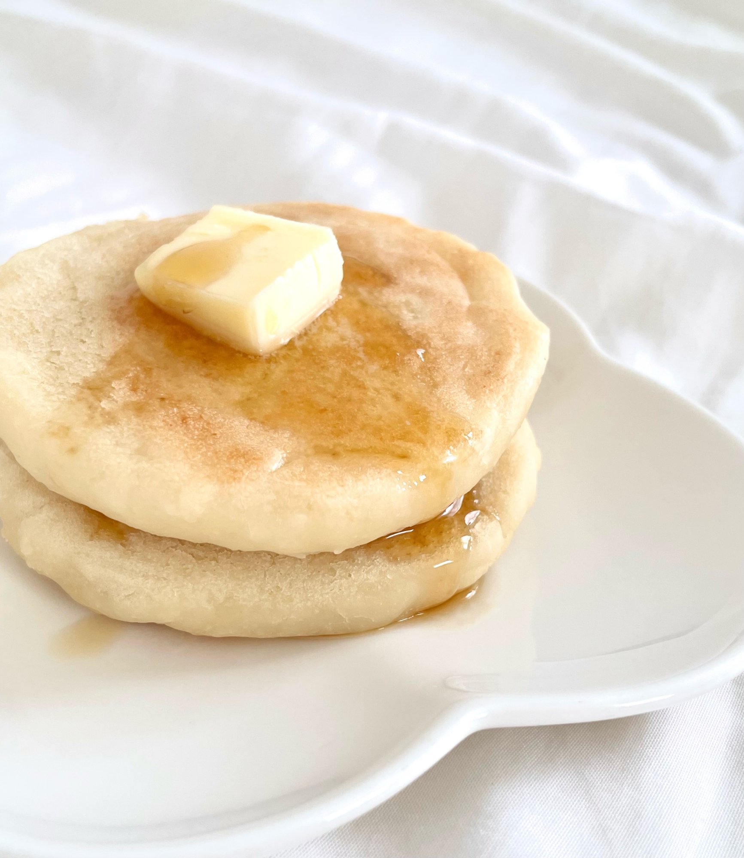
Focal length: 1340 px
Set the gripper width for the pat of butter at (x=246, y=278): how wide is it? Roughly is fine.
Around 24 millimeters

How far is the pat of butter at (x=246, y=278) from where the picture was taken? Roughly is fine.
Around 225 millimeters

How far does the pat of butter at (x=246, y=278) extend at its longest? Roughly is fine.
Around 35 millimeters

